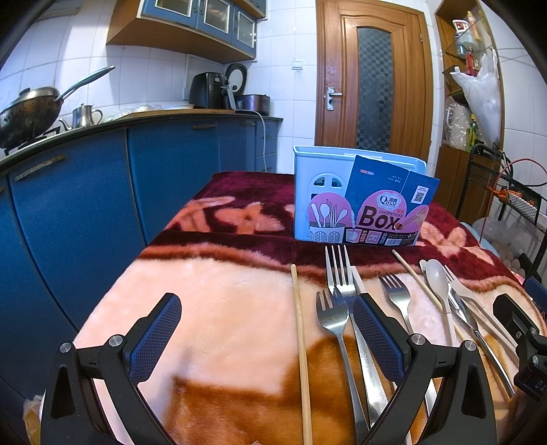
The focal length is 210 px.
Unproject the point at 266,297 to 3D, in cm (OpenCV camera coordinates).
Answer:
(-0.2, 5.4, 17.4)

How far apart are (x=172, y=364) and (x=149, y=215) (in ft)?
2.079

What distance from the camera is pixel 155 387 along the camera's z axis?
95 millimetres

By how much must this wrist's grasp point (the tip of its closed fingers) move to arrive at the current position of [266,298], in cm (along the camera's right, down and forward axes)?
(-0.2, 2.0, 4.3)

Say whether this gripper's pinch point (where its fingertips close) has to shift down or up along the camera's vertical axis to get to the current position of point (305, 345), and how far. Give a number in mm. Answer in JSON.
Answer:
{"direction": "down", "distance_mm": 44}

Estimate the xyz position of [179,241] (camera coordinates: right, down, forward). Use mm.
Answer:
(-112, 9, 248)

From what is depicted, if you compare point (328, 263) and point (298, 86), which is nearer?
point (328, 263)

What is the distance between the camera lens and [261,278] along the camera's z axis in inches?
7.63

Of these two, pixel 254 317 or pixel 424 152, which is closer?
pixel 254 317

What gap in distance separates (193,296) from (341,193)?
0.183 meters

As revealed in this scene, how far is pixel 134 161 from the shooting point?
516mm

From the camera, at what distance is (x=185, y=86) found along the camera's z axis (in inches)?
43.13

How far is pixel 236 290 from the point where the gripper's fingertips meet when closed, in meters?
0.059

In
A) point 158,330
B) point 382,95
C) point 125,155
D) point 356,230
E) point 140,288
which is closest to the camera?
point 158,330

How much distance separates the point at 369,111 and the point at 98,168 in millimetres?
1534

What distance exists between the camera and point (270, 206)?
0.345m

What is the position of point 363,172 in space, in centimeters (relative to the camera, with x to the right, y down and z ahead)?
(9.6, -6.3, 19.4)

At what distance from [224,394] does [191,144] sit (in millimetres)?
819

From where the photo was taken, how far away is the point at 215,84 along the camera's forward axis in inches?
37.90

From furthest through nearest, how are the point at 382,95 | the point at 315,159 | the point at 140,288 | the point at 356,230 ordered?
the point at 382,95 > the point at 356,230 > the point at 315,159 > the point at 140,288

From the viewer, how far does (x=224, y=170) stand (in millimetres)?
990

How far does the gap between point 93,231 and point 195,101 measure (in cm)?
95.7

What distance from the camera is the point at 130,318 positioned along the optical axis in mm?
141

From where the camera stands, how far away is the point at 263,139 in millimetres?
1298

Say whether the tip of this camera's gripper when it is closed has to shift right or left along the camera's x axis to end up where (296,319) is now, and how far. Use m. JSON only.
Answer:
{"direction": "right", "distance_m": 0.021}

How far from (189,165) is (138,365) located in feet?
2.656

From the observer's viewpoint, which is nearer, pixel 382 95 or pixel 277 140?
pixel 382 95
